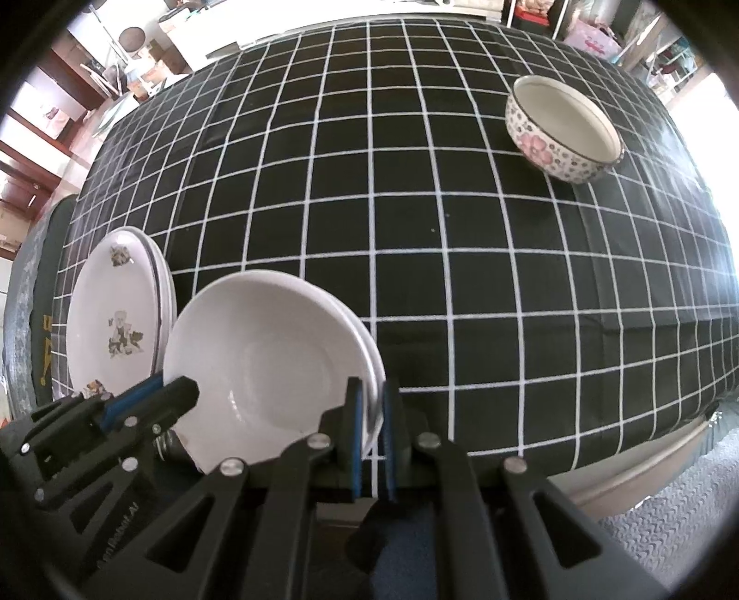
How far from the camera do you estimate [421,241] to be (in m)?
0.191

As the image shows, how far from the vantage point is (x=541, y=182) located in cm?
18.8

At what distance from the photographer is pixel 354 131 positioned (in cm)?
21.3

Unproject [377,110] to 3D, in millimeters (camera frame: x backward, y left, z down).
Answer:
(-215, -6, -190)

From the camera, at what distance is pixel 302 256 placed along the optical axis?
0.199 m

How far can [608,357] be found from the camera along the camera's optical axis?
16.2 cm

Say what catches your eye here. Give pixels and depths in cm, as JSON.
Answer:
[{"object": "floral bowl", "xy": [563, 131], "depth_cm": 14.5}]

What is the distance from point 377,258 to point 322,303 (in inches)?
3.78

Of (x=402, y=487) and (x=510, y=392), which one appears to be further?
(x=510, y=392)

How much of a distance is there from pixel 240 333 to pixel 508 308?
0.170 m

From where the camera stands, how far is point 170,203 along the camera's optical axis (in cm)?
22.7

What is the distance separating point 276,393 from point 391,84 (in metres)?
0.299

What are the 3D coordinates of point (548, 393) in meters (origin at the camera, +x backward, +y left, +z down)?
(-0.165, -0.126, 0.056)

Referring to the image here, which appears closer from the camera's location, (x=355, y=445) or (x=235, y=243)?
(x=355, y=445)

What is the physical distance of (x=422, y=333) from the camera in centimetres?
18.2

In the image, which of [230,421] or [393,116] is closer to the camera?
[230,421]

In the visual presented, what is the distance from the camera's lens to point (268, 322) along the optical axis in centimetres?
14.0

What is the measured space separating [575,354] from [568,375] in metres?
0.017
